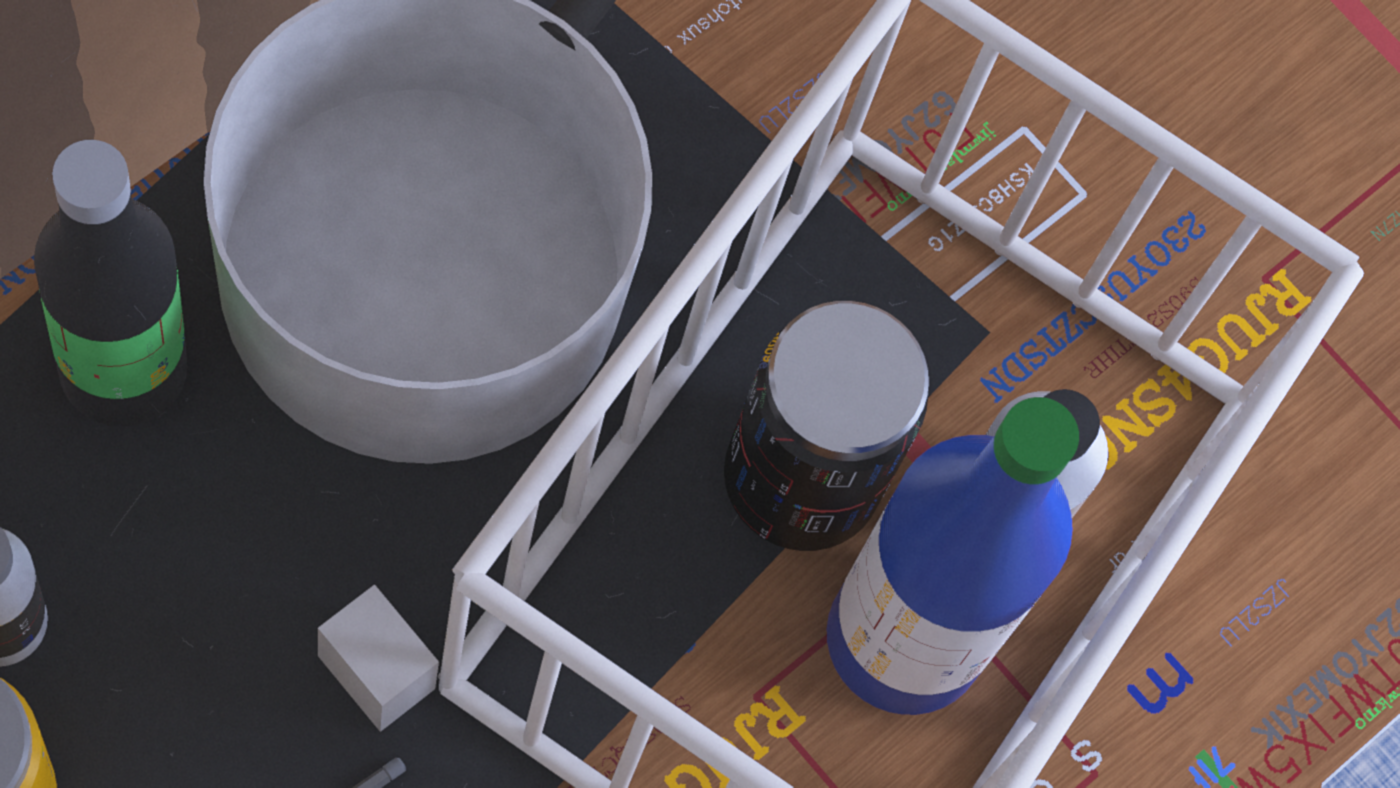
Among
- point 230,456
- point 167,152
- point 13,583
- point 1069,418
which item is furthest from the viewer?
point 167,152

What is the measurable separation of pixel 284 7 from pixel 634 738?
0.971 metres

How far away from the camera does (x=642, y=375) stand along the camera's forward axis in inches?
56.37

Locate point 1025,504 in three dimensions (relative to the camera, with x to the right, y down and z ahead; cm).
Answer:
(12.8, 4.4, 127.2)

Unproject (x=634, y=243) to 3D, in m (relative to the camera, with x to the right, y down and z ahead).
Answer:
(-0.030, -0.069, 1.476)

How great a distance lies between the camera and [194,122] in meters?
2.242

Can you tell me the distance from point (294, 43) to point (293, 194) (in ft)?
0.322

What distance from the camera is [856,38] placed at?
55.42 inches

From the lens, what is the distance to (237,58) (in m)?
2.204

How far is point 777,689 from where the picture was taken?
1504 millimetres

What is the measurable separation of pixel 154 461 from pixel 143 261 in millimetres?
167

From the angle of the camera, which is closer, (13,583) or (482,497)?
(13,583)

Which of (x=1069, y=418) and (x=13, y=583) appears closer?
(x=1069, y=418)

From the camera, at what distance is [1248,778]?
4.971 ft

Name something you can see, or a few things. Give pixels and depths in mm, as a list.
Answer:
- pot (426, 218): 1557 mm
- jar (826, 425): 1392 mm

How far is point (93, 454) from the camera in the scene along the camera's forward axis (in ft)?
4.935

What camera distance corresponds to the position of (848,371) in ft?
4.597

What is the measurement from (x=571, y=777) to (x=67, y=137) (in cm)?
80.8
